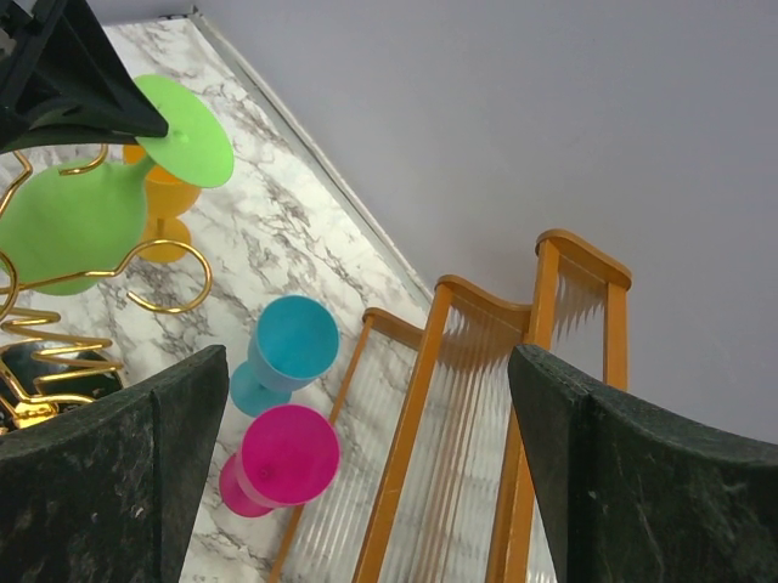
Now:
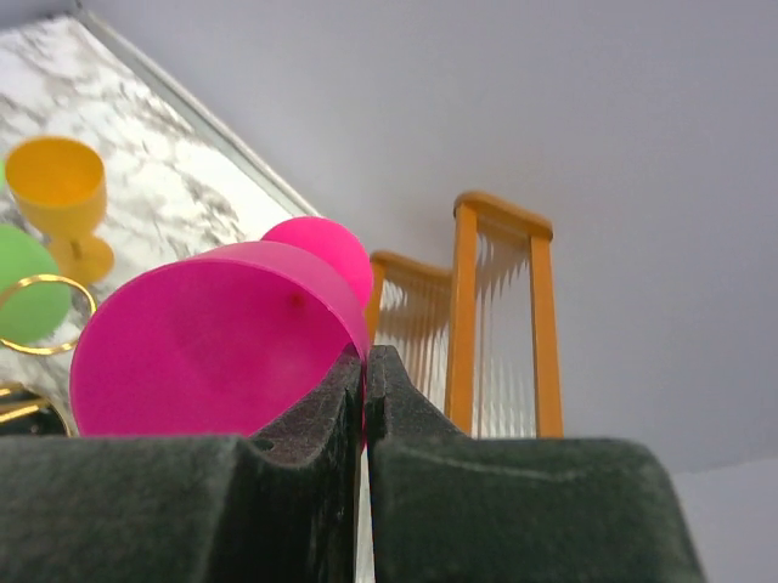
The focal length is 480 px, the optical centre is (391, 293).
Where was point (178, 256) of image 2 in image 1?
[249, 251]
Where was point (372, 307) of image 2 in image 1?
[434, 331]
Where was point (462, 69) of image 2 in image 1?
[561, 112]
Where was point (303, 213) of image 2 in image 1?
[368, 227]
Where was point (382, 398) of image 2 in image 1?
on the gripper
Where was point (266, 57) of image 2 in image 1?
[365, 77]
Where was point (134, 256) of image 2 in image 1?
[209, 243]
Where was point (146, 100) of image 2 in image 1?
[241, 101]
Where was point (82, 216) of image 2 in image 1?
[180, 196]
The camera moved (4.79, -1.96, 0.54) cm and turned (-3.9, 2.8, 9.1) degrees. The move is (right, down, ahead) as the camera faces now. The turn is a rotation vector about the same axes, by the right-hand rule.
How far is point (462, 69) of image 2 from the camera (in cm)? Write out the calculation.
In image 1: (561, 112)
Lens distortion: small
Without the rotation = (561, 112) rotated by (3.9, -2.8, -9.1) degrees = (506, 53)
Disparity in x = 506 - 462 = 44 px
Pixels from centre = 506 - 391 = 115 px
Depth = (focal length * move right - pixels from centre * move ahead) / disparity = (480 * 4.79 - 115 * 0.54) / 44 = (2299.2 - 62.1) / 44 = 2237.1 / 44 = 50.8 cm
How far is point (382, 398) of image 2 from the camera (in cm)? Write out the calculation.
In image 1: it moves with the camera, so can't triangulate
Depth by eye ~ 9.8 cm
